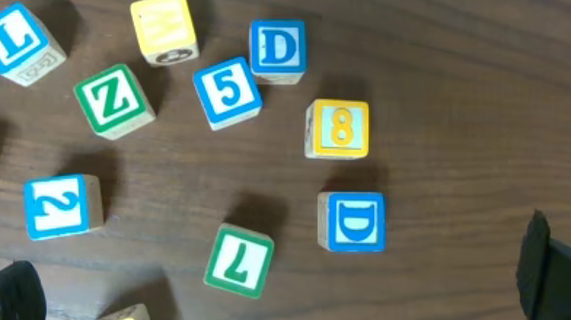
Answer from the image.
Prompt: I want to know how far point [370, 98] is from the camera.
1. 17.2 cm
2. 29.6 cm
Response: 2.

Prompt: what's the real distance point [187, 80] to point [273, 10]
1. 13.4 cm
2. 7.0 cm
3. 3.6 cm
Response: 2.

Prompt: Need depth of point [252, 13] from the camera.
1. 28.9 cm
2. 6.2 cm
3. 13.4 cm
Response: 1.

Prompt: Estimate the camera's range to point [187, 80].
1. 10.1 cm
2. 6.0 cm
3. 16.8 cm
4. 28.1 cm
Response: 4.

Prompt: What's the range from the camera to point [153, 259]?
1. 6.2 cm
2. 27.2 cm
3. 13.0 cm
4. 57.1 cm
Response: 2.

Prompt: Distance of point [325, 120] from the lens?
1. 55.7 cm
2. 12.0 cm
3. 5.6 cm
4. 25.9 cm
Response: 4.

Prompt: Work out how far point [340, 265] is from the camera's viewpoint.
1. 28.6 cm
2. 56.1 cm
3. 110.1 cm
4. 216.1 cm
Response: 1.

